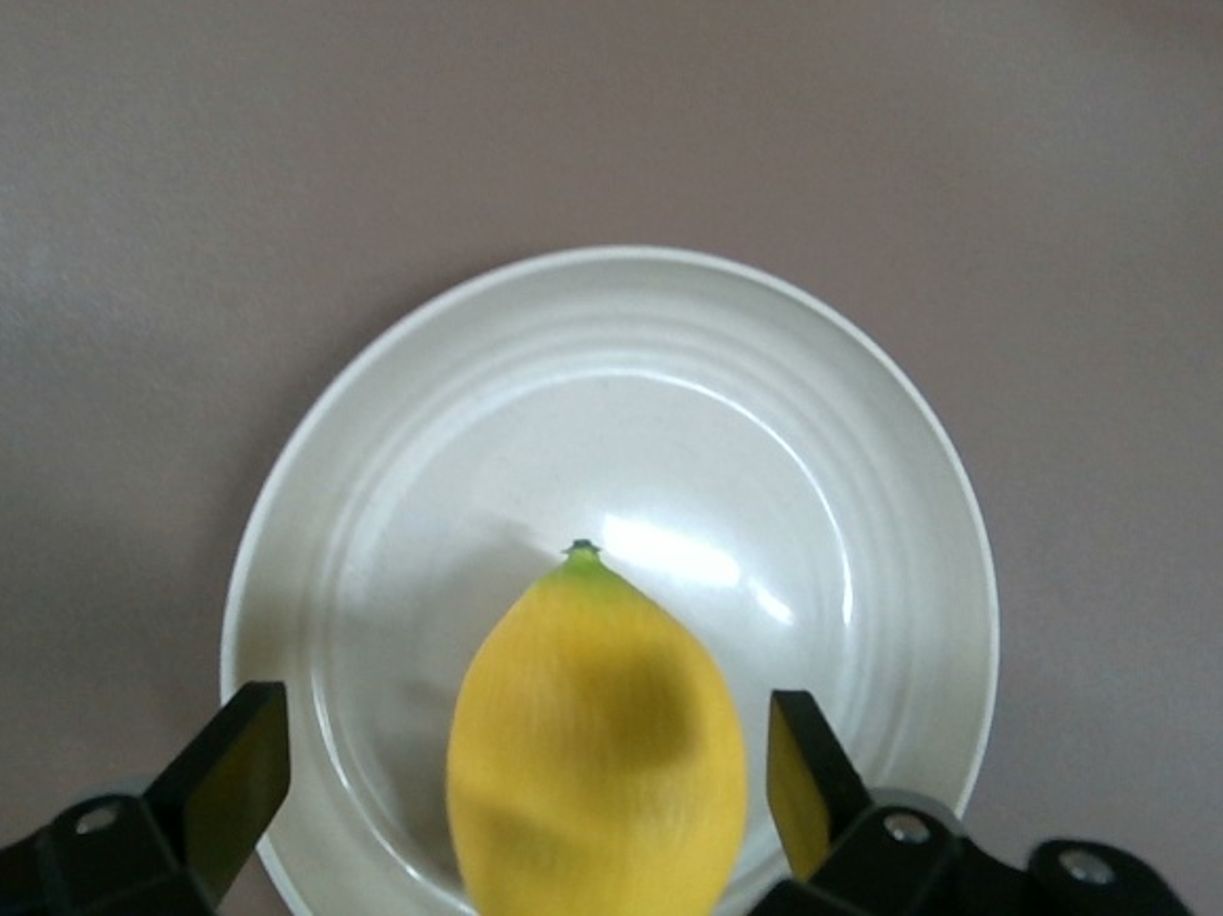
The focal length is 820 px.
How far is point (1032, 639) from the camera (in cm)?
25.5
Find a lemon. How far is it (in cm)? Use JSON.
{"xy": [598, 746], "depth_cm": 15.7}
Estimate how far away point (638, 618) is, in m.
0.175
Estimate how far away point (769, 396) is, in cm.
22.6
